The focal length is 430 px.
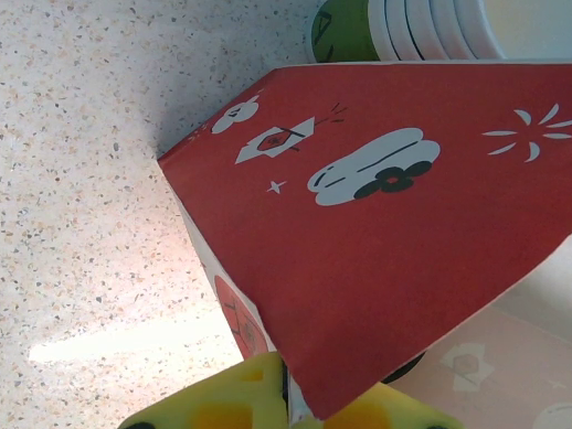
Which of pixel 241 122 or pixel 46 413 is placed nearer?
pixel 241 122

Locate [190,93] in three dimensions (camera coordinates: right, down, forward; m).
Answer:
(-0.066, -0.083, 0.296)

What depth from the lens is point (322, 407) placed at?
67mm

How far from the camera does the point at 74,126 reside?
0.269m

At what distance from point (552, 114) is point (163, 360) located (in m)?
0.302

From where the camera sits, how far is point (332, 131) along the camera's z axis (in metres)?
0.155

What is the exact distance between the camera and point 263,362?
8.3cm

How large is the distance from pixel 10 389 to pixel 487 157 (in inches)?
12.57

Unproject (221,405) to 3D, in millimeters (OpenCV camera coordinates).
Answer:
(-11, 31, 69)

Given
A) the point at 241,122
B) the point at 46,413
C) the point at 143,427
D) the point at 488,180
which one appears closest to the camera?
the point at 143,427

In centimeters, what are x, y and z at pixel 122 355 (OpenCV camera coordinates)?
(-11.9, 10.2, 30.8)

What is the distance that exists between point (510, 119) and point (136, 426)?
105mm

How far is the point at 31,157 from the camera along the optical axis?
26.2 cm

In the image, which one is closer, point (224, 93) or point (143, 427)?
point (143, 427)

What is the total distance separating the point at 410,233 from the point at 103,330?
0.270 meters

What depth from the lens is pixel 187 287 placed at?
12.61 inches

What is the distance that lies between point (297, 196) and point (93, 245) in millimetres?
207

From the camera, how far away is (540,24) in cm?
19.3

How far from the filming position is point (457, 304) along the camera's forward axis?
0.073m

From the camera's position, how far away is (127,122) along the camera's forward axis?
282 millimetres

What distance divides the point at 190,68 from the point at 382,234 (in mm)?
239

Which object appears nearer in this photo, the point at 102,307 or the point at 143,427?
the point at 143,427

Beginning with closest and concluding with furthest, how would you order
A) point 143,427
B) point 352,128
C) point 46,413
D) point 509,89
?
1. point 143,427
2. point 509,89
3. point 352,128
4. point 46,413
